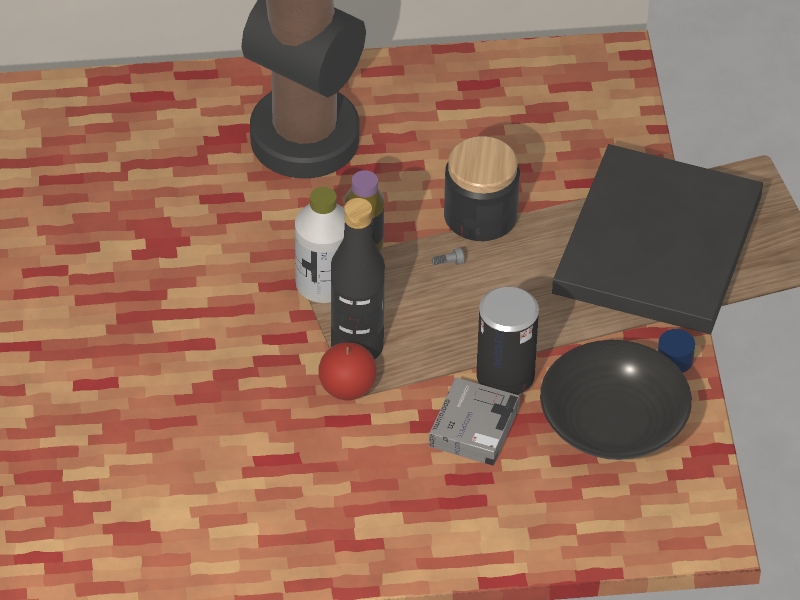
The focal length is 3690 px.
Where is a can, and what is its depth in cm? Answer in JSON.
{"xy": [507, 340], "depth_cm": 407.5}
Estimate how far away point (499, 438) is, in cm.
408.7
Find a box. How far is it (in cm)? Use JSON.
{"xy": [474, 421], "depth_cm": 410.2}
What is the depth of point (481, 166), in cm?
425.2
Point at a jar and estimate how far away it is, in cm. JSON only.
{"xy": [481, 189], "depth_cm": 423.7}
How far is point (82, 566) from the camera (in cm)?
399.6
